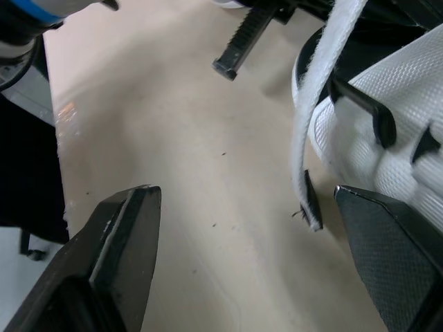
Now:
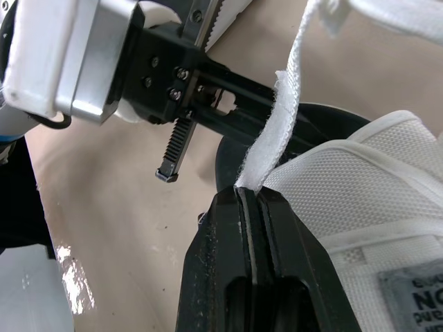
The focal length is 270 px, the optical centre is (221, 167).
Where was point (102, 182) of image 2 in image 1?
[138, 108]
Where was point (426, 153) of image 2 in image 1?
out of view
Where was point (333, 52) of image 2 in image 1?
out of view
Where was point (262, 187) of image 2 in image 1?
on the gripper
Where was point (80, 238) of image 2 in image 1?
[100, 165]
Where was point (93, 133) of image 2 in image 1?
[133, 65]
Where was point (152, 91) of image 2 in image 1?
out of view
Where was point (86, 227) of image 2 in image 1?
[110, 153]
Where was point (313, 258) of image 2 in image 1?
on the gripper
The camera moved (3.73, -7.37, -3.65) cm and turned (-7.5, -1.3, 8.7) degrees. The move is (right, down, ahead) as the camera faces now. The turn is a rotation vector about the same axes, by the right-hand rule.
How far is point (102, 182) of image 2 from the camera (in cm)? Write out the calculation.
In image 1: (138, 108)
Lens distortion: small
Corrected for the turn = (138, 108) rotated by (7.5, 1.3, -8.7) degrees = (131, 84)
Shift in y = 84 − 182 = -98 px
Pixels from centre = 84 − 167 = -83 px
Depth = (focal length × move down − pixels from centre × move ahead) ÷ shift = (270 × (-7.37) − (-83) × (-3.65)) ÷ (-98) = (-1989.9 − 302.95) ÷ (-98) = -2292.85 ÷ (-98) = 23.4 cm
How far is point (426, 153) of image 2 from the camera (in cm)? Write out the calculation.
In image 1: out of view, so can't triangulate
Estimated depth ≈ 10.2 cm
